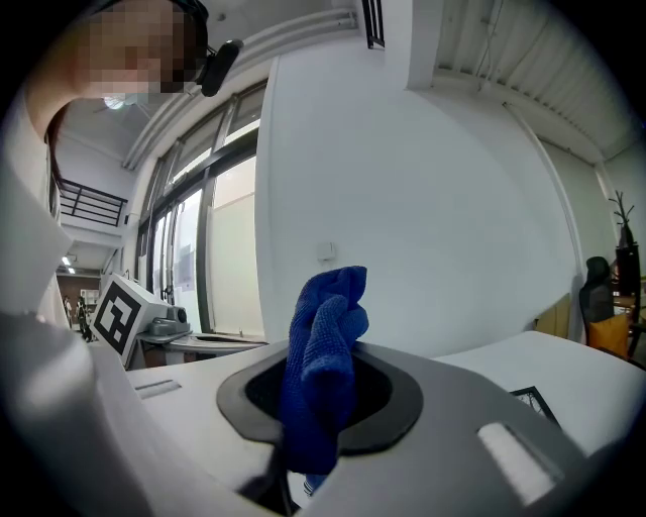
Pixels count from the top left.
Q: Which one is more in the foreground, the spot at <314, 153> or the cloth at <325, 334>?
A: The cloth at <325, 334>
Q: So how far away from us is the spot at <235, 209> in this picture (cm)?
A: Roughly 131.6cm
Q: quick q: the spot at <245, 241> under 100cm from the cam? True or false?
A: False
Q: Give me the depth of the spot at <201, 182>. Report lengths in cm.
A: Roughly 146.8cm
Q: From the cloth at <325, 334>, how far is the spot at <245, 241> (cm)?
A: Roughly 135.9cm
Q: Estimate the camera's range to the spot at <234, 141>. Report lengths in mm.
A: Roughly 1300mm
